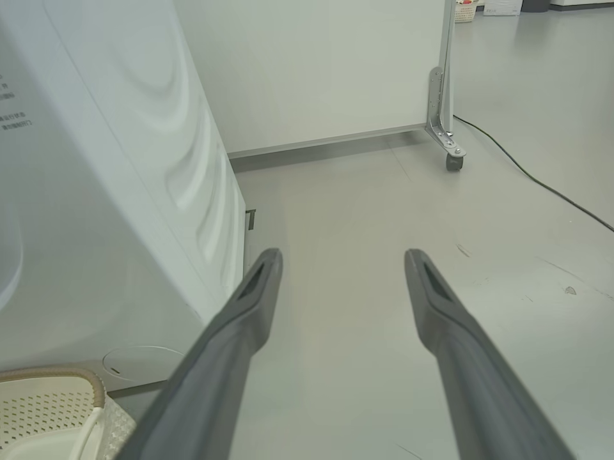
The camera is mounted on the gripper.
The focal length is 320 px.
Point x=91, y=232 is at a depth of 29.3 cm.
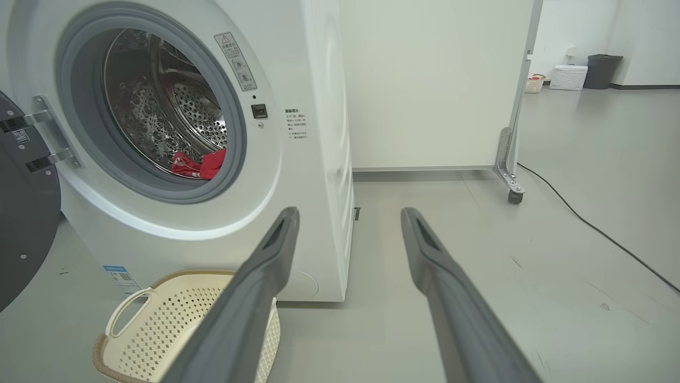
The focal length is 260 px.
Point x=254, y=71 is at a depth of 36.5 cm.
